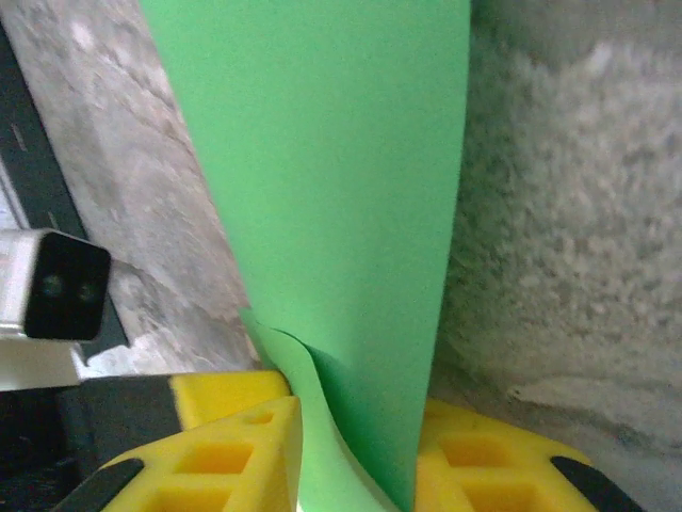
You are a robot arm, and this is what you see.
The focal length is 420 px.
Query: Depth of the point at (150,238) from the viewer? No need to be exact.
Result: Around 232 millimetres
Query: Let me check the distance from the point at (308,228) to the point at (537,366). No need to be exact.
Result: Around 59 millimetres
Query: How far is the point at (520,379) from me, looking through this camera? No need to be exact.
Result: Around 76 millimetres
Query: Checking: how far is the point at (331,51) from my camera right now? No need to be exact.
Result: Around 79 millimetres
